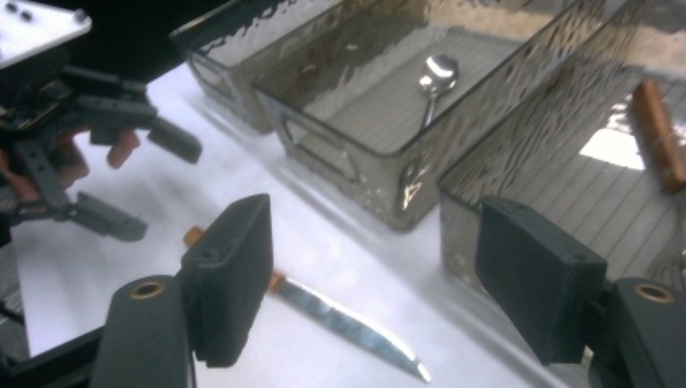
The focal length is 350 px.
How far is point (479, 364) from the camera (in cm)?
18.3
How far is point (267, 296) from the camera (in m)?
0.24
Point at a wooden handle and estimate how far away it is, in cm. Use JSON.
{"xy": [651, 109], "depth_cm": 24.2}
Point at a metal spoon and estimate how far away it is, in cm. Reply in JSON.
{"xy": [442, 67], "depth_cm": 32.2}
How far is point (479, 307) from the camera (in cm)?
20.1
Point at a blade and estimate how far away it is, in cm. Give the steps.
Position in the image: (343, 322)
Opposite edges: (280, 286), (423, 366)
Apparent size = √((423 - 280)² + (366 - 286)²) = 164 px
True size ≈ 10.2 cm
Depth = focal length · true size / apparent size = 350 · 10.2 / 164 = 21.8 cm
